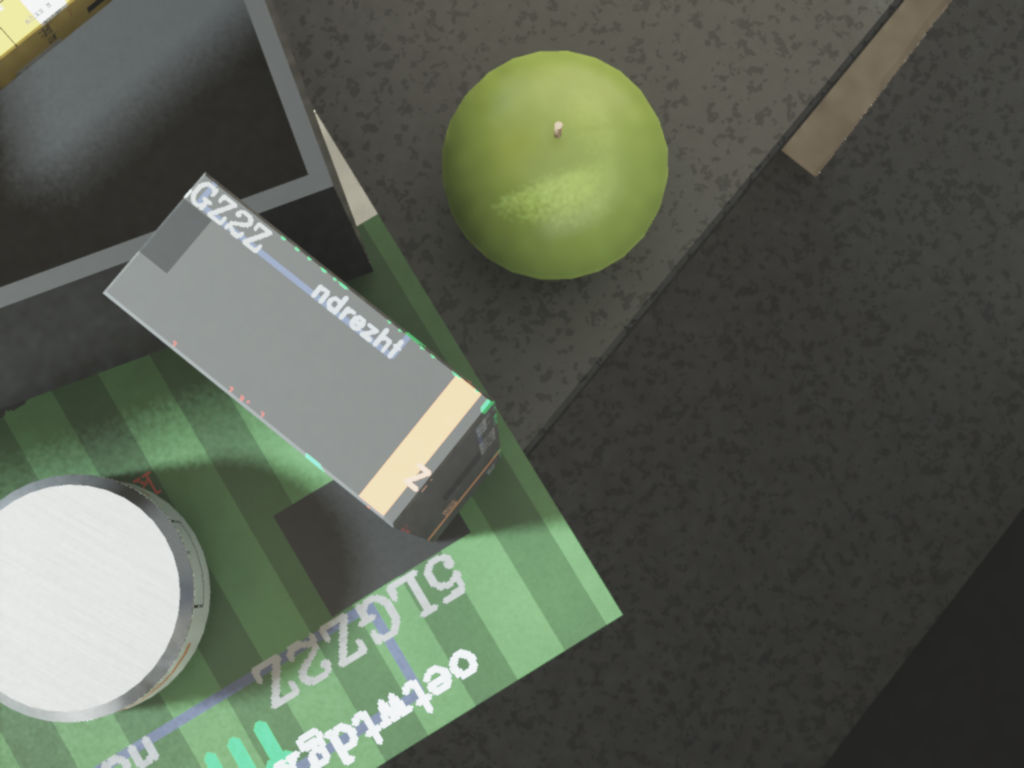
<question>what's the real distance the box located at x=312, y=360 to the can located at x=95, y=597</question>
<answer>18.3 centimeters</answer>
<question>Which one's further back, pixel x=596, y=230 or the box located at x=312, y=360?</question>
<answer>pixel x=596, y=230</answer>
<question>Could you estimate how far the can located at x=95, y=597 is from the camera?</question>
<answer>48.5 centimeters</answer>
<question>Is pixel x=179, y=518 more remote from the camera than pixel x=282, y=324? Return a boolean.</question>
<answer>true</answer>
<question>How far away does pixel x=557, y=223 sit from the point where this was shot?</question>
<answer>47.2 centimeters</answer>
